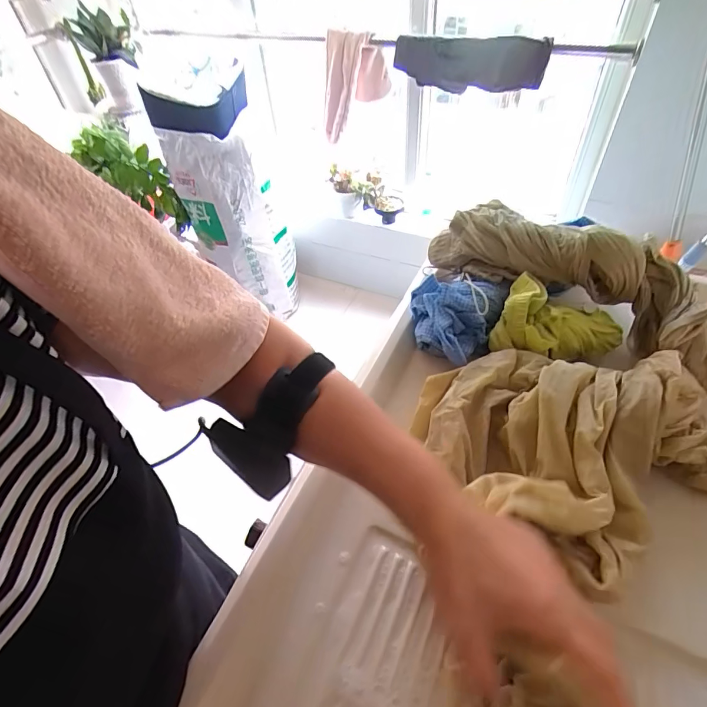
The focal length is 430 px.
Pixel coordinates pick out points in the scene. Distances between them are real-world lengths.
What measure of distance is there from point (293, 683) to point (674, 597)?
309mm

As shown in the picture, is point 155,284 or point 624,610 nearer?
point 155,284

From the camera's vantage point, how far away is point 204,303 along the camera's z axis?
26.4 centimetres

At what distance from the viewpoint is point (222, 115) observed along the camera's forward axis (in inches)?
51.85

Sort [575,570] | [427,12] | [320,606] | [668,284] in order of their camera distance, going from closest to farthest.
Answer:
[575,570] → [320,606] → [668,284] → [427,12]

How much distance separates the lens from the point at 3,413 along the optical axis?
0.169 meters

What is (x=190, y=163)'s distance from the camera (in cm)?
140.3

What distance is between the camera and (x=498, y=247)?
0.518m

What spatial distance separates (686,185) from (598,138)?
37.6 cm

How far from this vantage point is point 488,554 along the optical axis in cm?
27.0

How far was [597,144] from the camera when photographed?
5.041ft

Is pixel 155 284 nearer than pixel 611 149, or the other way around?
pixel 155 284

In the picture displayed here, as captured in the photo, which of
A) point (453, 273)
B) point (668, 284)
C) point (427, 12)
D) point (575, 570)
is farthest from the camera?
point (427, 12)

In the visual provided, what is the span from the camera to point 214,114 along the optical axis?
1.313m

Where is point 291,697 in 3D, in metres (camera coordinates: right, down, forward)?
(-0.045, 0.252, 0.313)

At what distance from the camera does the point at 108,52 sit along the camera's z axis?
1.495 metres

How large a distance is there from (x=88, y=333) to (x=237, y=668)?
0.894ft

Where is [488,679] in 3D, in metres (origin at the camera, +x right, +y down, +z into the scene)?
(0.086, 0.209, 0.274)

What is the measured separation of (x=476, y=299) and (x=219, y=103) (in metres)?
1.205

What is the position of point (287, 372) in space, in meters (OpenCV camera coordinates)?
(-0.049, 0.014, 0.321)

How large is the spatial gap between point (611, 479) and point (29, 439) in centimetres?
41.4

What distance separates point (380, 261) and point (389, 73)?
67.8cm
